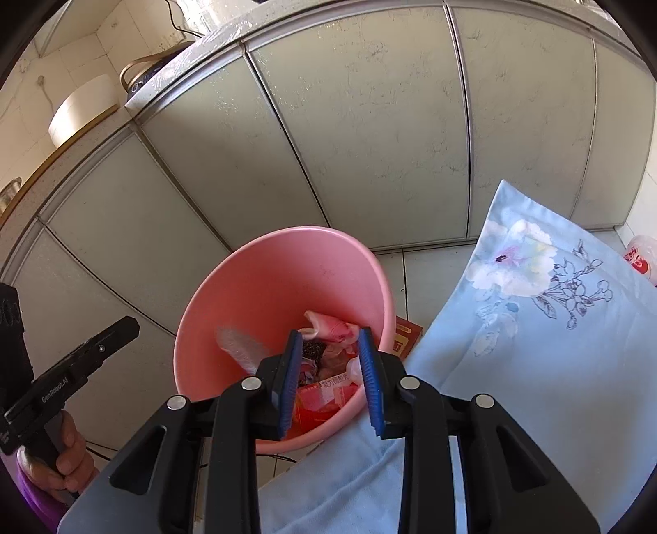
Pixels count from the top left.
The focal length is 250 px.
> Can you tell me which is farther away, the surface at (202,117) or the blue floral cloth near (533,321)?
the surface at (202,117)
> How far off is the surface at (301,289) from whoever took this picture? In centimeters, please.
33.3 cm
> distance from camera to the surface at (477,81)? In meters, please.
0.324 m
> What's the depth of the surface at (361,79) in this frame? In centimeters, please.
37.7 cm
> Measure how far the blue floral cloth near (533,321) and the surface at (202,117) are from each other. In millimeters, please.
671 mm
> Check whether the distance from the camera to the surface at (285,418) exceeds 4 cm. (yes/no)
yes
